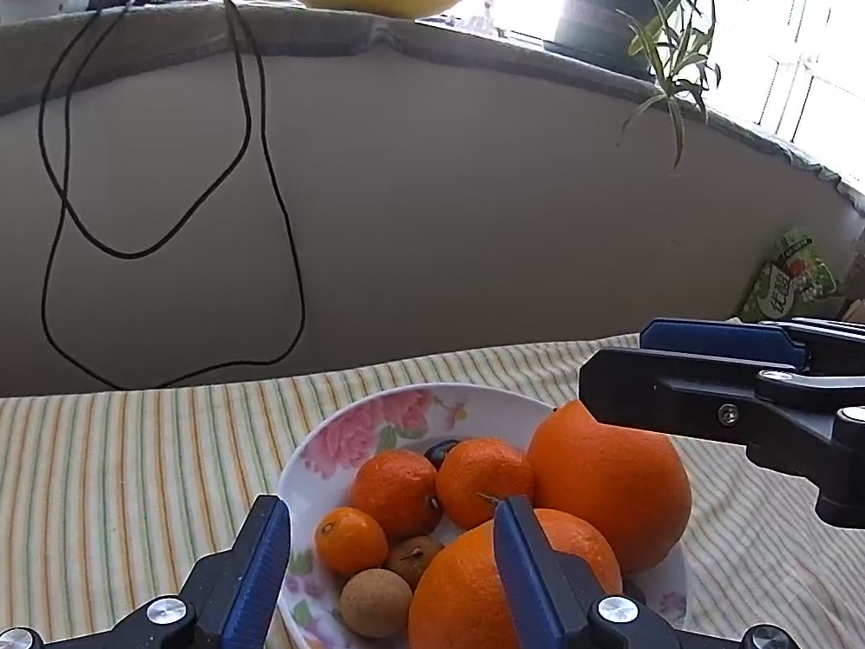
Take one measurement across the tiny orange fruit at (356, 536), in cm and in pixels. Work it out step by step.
Real span ≈ 2.5 cm
Opposite edges: (317, 551), (381, 528)
Span in pixels = √((381 - 317)² + (551 - 528)²) = 68 px
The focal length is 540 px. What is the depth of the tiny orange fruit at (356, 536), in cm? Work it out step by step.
Distance from the camera = focal length · real span / span in pixels = 540 · 2.5 / 68 = 19.9 cm
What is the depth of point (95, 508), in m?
0.205
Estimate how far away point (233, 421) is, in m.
0.265
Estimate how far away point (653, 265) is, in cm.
63.9
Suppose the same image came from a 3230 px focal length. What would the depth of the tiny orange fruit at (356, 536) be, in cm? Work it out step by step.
Distance from the camera = focal length · real span / span in pixels = 3230 · 2.5 / 68 = 118.8 cm
